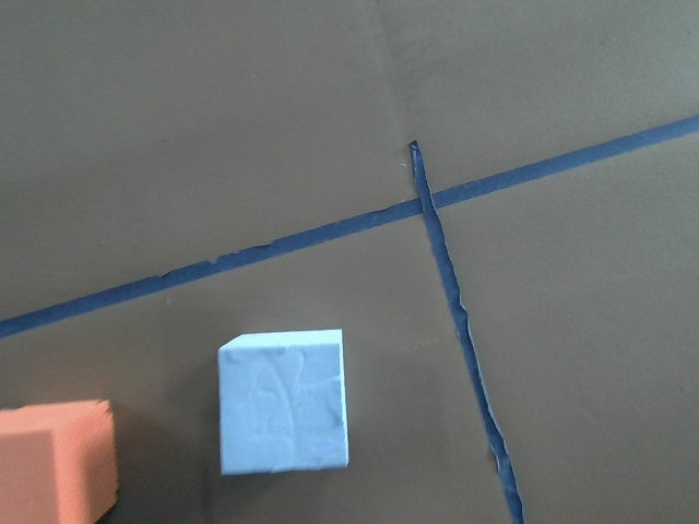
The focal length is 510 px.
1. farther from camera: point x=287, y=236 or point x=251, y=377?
point x=287, y=236
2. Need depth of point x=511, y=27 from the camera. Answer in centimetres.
34.2 cm
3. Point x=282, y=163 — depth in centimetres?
33.1 cm
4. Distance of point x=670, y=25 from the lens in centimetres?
34.8 cm
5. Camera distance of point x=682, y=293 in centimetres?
33.9 cm
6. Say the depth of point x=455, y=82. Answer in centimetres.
34.0 cm
